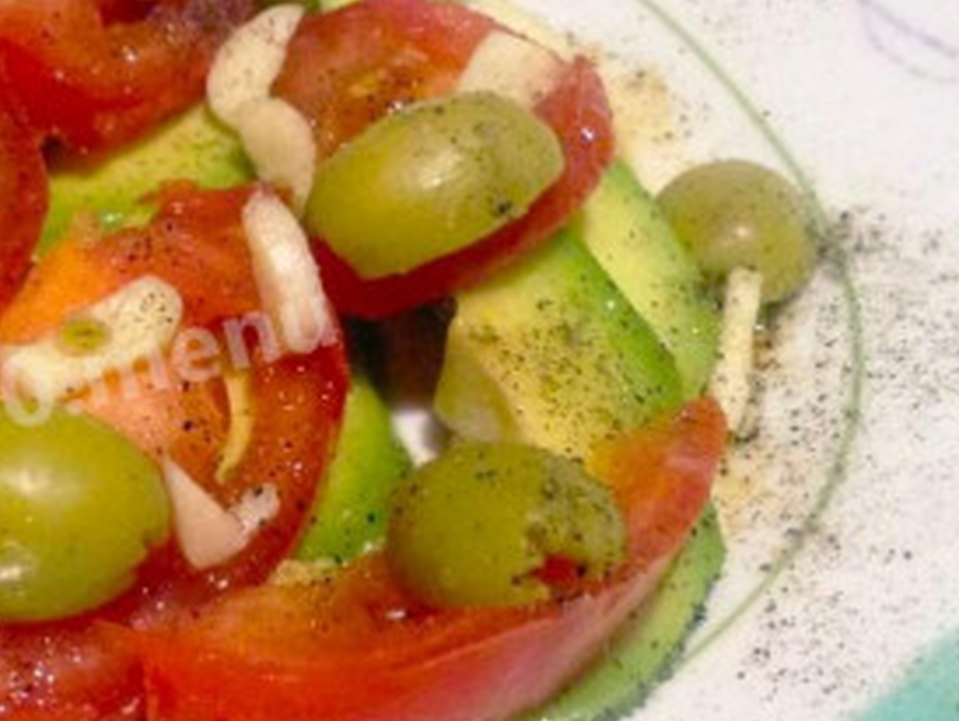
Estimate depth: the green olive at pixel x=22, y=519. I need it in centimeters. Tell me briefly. Around 23.6 cm.
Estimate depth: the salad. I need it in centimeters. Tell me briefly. Around 26.5 cm.
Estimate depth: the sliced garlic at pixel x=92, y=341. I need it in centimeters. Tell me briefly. Around 25.6 cm.
